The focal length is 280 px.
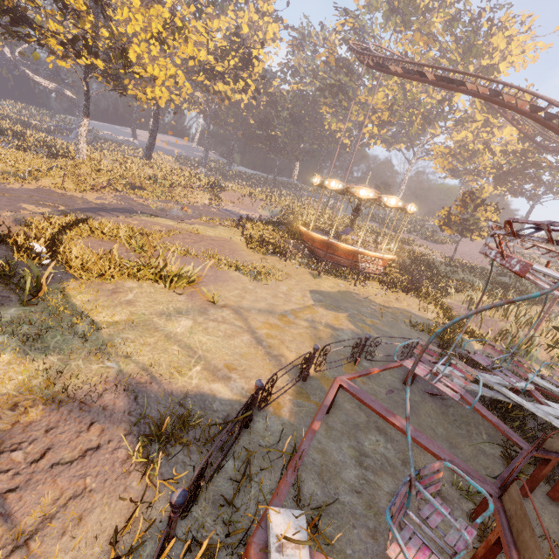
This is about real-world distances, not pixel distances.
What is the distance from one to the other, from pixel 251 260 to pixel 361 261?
8187 mm

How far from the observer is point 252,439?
464cm

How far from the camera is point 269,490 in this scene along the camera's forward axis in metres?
3.88

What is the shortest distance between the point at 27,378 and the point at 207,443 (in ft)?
9.83

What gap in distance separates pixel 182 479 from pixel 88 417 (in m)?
1.62

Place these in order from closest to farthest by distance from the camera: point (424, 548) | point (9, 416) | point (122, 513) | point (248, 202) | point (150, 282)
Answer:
point (424, 548), point (122, 513), point (9, 416), point (150, 282), point (248, 202)

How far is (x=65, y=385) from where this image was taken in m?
4.28

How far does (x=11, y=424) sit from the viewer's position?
3666 mm

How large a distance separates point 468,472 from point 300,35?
90313 millimetres

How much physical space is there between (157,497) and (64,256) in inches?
313

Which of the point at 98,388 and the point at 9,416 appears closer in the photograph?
the point at 9,416

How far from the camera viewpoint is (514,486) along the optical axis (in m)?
3.61

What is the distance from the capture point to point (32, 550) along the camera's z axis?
2.52 meters

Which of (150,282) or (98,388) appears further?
(150,282)

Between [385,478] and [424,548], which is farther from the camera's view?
[385,478]

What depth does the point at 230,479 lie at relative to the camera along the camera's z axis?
384 cm

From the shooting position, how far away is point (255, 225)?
19.5 m

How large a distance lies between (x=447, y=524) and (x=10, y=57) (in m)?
80.1

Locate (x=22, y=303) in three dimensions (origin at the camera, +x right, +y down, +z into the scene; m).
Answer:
(-5.33, 0.50, 5.79)

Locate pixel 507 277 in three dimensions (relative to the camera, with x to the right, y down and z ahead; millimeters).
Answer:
(21802, -209, 26781)

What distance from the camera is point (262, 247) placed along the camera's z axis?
53.1 ft

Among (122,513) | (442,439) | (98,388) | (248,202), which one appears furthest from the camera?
(248,202)

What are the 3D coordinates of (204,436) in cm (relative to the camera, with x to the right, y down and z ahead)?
(-112, 234, 418)
